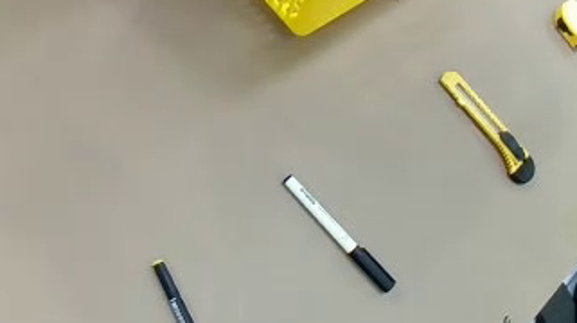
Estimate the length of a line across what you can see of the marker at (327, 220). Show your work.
Actual size: about 13.7 cm
Endpoints: (287, 177), (391, 289)
Size in the image = sqrt((391 - 287)^2 + (289 - 177)^2) = 153 px
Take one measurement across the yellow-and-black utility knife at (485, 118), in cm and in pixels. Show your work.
Actual size: about 14.2 cm
Endpoints: (450, 71), (529, 178)
Size in the image = sqrt((529 - 450)^2 + (178 - 71)^2) = 133 px
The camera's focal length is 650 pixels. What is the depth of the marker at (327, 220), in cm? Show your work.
Distance from the camera = focal length * actual size / size in the image = 650 * 13.7 / 153 = 58.2 cm
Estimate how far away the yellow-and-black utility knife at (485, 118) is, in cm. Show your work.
Distance from the camera = focal length * actual size / size in the image = 650 * 14.2 / 133 = 69.4 cm
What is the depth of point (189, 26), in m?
0.618
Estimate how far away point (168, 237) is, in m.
0.536
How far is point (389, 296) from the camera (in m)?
0.569
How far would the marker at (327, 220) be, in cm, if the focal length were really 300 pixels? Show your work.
Distance from the camera = focal length * actual size / size in the image = 300 * 13.7 / 153 = 26.9 cm
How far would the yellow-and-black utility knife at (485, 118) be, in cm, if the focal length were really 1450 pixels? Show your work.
Distance from the camera = focal length * actual size / size in the image = 1450 * 14.2 / 133 = 154.8 cm
